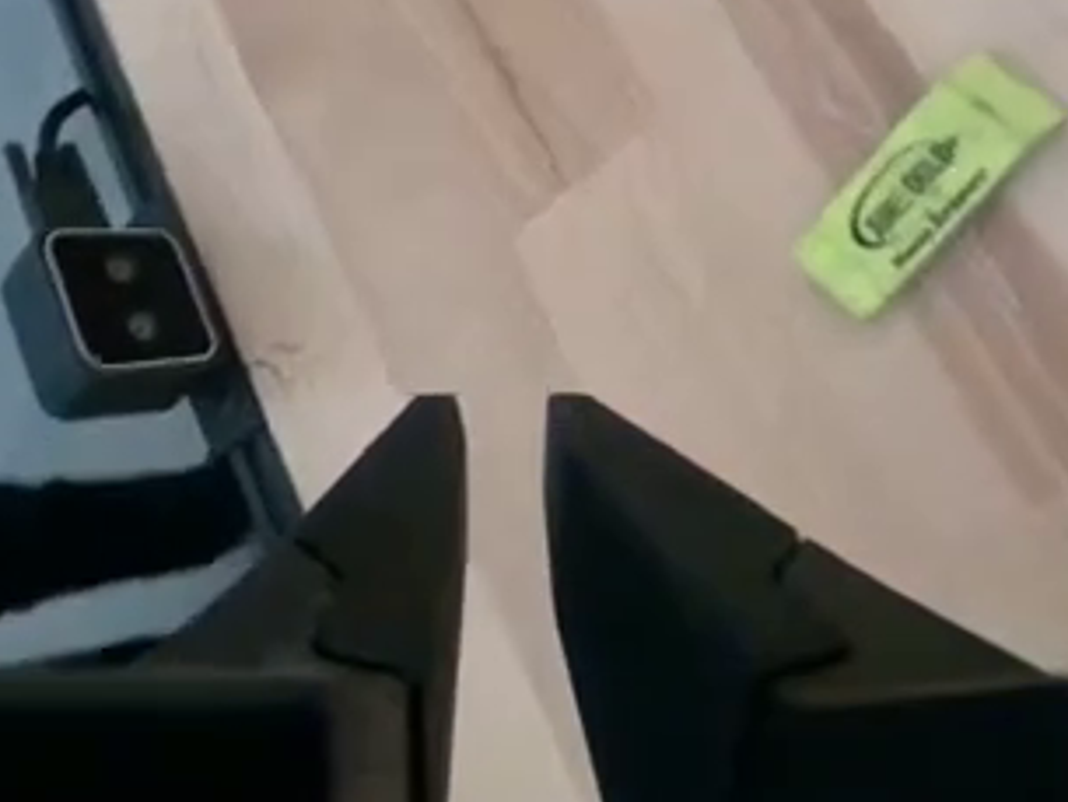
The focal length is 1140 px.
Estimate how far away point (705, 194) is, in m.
0.23
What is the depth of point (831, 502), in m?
0.21
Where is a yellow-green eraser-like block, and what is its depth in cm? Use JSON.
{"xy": [978, 124], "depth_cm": 19.7}
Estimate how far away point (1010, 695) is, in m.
0.04
